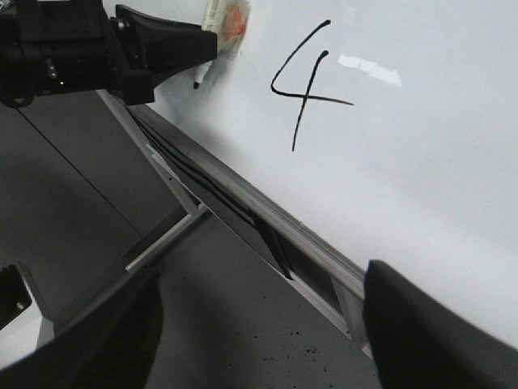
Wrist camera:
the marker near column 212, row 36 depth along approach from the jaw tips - 24.6 centimetres
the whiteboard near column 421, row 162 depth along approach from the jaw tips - 12.8 centimetres
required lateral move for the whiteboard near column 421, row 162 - right
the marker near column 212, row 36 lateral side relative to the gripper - left
